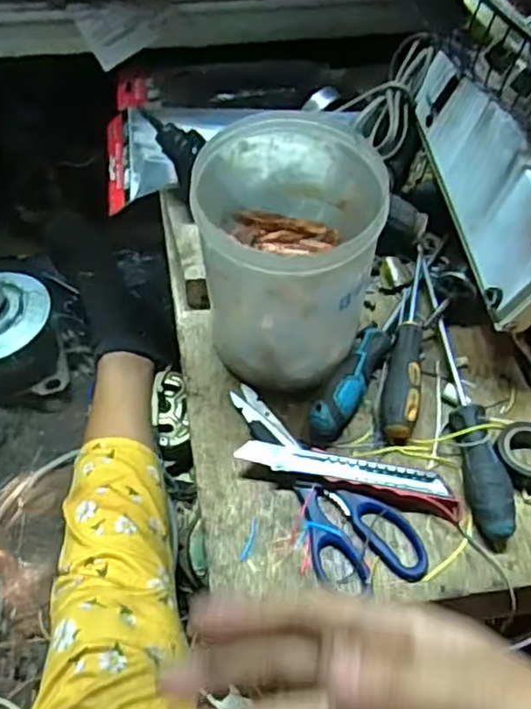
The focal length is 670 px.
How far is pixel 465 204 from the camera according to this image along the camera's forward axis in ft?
2.004

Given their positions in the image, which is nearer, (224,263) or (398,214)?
(224,263)

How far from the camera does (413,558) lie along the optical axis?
506mm

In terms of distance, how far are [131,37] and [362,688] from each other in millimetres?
708

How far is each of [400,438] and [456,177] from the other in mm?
247

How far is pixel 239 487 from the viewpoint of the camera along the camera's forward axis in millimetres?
536

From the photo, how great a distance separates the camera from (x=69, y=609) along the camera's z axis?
0.544m

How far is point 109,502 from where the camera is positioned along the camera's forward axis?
0.665 meters

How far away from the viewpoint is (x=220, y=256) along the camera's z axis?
48.7cm

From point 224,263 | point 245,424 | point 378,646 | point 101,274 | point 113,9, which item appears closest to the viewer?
point 378,646

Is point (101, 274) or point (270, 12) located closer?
point (270, 12)

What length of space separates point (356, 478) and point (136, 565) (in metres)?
0.232

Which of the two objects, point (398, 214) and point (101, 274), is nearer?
point (398, 214)

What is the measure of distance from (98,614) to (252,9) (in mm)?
625

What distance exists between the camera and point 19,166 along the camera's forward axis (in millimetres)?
972

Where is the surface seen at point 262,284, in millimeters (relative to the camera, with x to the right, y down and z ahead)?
(-2, -47, 471)

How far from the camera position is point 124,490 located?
67.9 cm

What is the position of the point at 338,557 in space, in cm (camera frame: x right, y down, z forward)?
(5.7, 15.7, 50.6)

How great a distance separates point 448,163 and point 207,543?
0.409 meters

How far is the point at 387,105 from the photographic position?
0.678m

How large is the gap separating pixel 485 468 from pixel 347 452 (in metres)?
0.111

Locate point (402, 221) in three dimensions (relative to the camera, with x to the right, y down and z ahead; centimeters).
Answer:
(13.0, -12.3, 65.3)

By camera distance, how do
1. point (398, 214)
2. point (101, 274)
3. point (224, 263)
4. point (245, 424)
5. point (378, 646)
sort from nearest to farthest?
1. point (378, 646)
2. point (224, 263)
3. point (245, 424)
4. point (398, 214)
5. point (101, 274)
